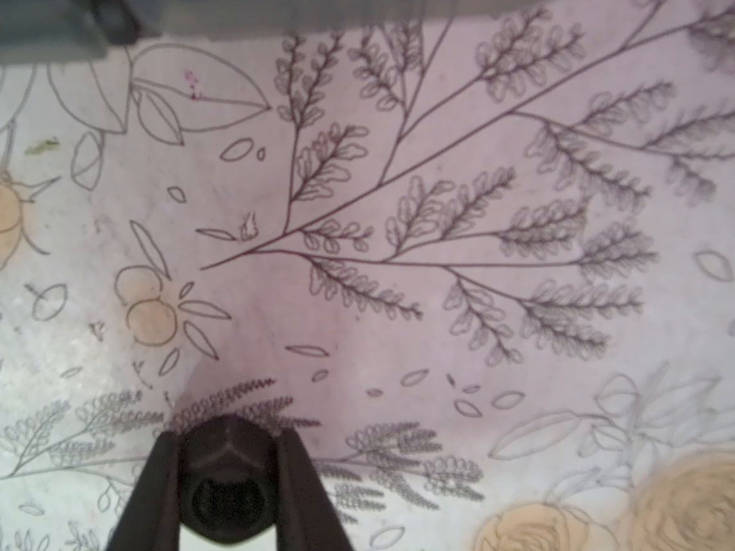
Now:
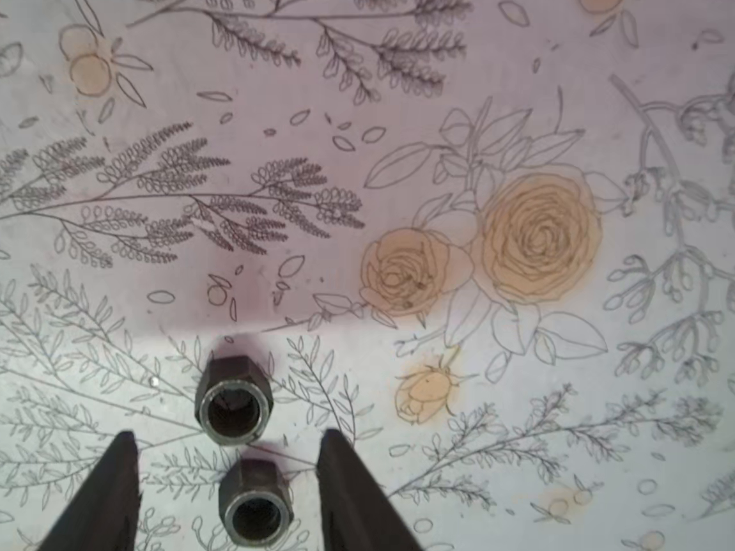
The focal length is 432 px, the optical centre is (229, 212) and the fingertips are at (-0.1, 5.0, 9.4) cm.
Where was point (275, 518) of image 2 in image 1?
out of view
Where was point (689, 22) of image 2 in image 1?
out of view
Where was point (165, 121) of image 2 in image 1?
[242, 376]
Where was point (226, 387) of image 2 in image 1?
out of view
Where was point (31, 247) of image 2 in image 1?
[70, 503]
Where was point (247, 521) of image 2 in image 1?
out of view
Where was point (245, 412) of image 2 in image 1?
out of view
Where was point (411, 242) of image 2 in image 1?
[541, 518]
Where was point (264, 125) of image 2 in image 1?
[368, 385]
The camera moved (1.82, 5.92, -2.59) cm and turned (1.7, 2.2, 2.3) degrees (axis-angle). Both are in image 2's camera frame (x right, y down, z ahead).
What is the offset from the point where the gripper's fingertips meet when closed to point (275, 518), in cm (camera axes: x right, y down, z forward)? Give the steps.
In image 1: out of view, so can't triangulate
Depth by eye ≈ 13.4 cm
Right of the camera ≈ 1.4 cm
Down from the camera ≈ 8.9 cm
Offset = (right, down, depth) − fingertips = (1.4, 8.9, 13.4) − (-0.1, 5.0, 9.4) = (1.5, 3.9, 4.0) cm
If I closed now, would that point be between the fingertips? no
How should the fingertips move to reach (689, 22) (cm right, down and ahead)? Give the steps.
In image 1: out of view, so can't triangulate
Depth by eye ≈ 11.9 cm
Right of the camera ≈ 12.7 cm
Down from the camera ≈ -4.9 cm
Offset = (right, down, depth) − fingertips = (12.7, -4.9, 11.9) − (-0.1, 5.0, 9.4) = (12.8, -9.9, 2.5) cm
If I closed now, would that point be between the fingertips? no
